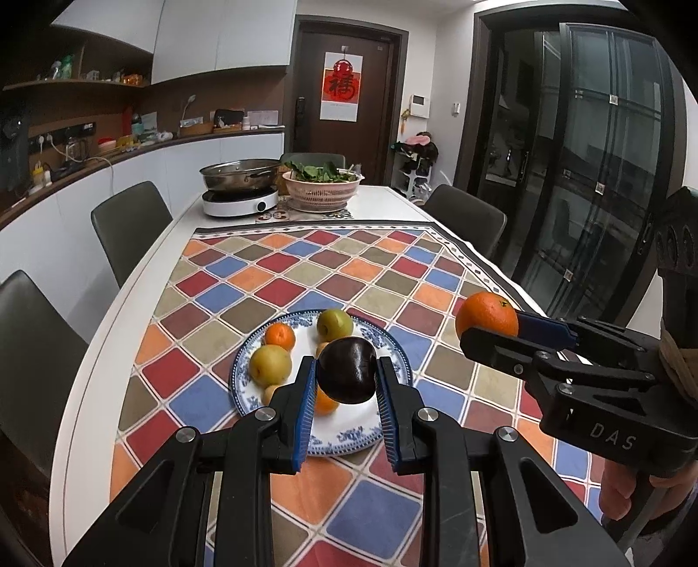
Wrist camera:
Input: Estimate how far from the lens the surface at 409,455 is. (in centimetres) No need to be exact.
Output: 7 centimetres
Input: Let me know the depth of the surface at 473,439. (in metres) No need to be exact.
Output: 0.07 metres
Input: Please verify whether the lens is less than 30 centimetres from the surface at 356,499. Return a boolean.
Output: true
